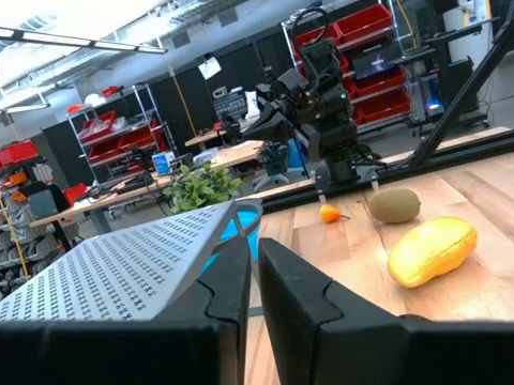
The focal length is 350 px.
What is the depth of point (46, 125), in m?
5.263
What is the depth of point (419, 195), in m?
0.606
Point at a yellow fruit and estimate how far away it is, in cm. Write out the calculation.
Location: (432, 249)
Opposite edges: (390, 272), (472, 227)
Span in pixels = sqrt((472 - 390)**2 + (272 - 227)**2) = 94 px
Actual span ~ 10.9 cm
Distance = focal length * actual span / span in pixels = 350 * 10.9 / 94 = 40.6 cm
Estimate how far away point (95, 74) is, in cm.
518.2
